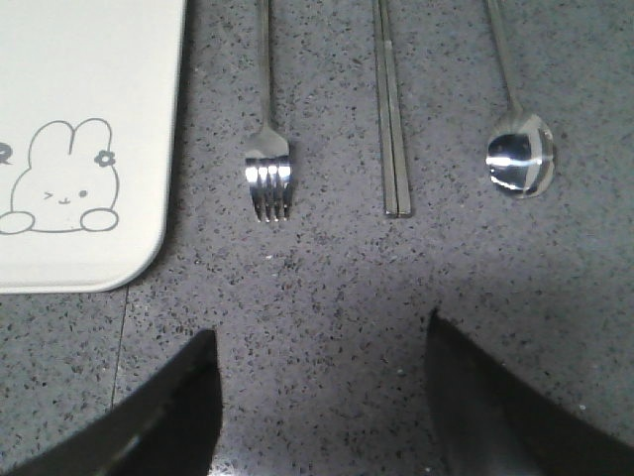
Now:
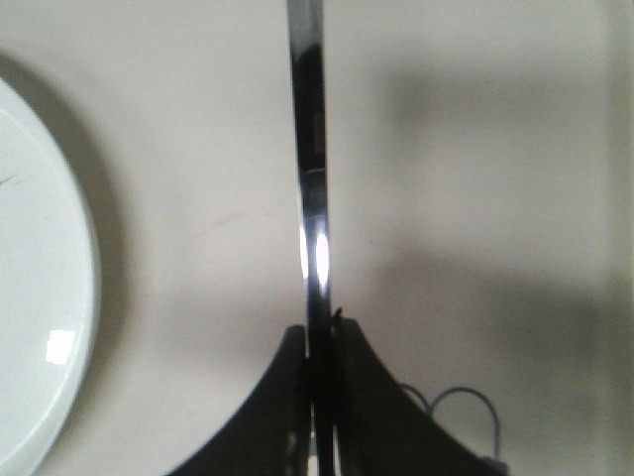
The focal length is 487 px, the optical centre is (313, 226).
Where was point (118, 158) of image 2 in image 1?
out of view
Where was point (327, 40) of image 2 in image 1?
out of view
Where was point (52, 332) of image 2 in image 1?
out of view
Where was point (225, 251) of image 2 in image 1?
out of view
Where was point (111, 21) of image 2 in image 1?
out of view
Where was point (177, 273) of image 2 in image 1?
out of view
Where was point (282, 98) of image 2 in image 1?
out of view
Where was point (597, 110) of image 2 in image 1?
out of view
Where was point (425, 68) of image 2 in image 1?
out of view
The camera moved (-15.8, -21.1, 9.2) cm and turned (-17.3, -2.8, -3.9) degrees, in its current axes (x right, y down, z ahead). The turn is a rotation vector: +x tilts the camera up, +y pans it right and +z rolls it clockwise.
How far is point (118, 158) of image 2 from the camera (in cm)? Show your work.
Same point in image 1: out of view, so can't triangulate
Depth by eye ≈ 18.2 cm
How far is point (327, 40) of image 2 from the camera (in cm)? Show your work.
Same point in image 1: out of view, so can't triangulate
Depth by eye ≈ 17.9 cm
